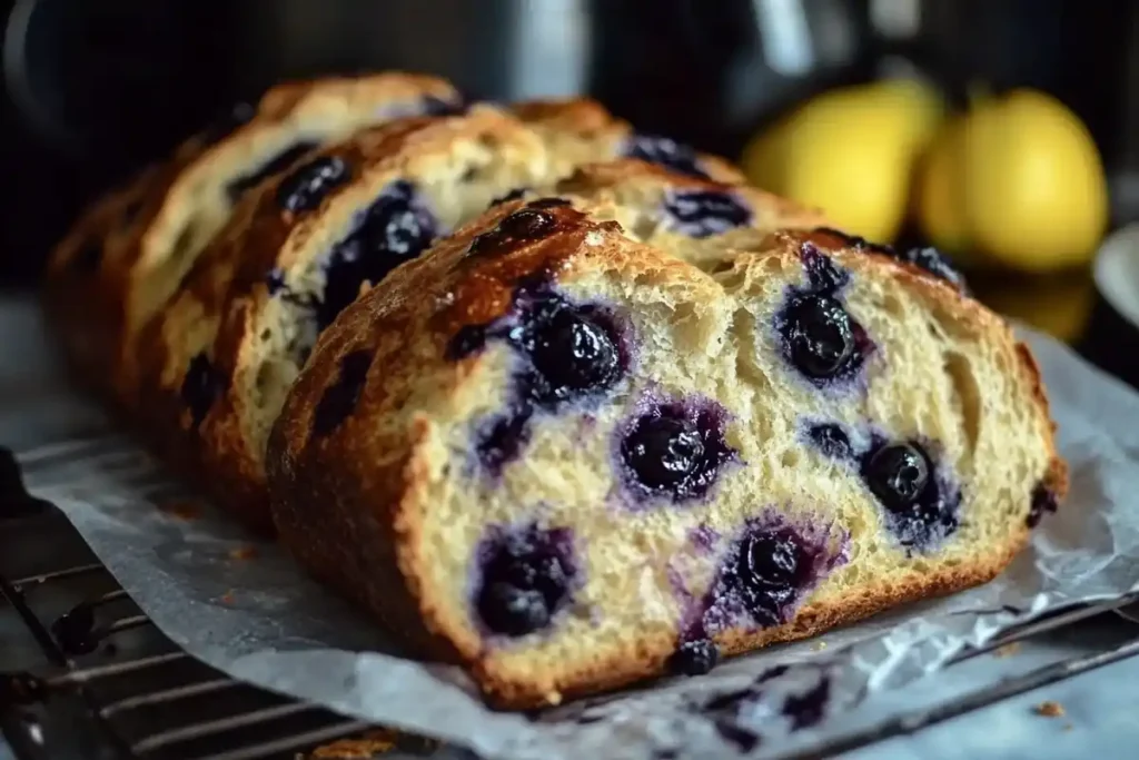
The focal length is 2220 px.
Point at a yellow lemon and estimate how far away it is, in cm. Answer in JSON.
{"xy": [851, 153], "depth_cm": 64.4}
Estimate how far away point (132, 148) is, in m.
0.635
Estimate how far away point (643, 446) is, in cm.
41.9
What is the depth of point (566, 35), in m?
0.606
